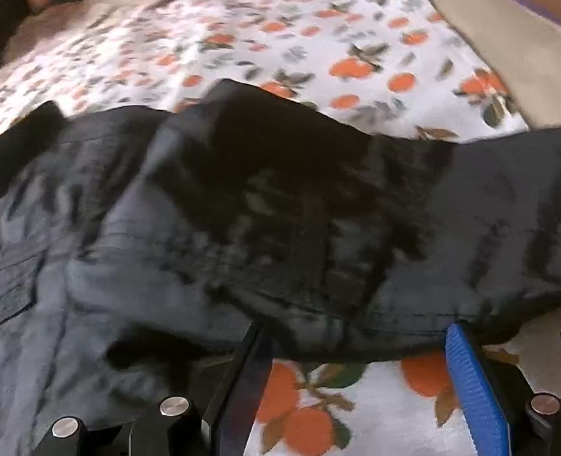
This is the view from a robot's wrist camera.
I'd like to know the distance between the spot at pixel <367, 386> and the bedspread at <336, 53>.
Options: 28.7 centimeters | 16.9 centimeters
28.7 centimeters

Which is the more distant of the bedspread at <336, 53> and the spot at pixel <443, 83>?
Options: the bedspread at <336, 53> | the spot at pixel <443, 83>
the bedspread at <336, 53>

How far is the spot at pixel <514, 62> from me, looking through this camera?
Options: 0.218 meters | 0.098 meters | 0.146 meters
0.218 meters

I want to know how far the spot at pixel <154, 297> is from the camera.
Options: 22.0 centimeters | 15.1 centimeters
15.1 centimeters

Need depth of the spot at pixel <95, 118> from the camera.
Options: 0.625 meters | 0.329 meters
0.329 meters

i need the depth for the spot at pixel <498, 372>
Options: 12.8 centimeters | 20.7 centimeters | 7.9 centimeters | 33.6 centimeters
7.9 centimeters

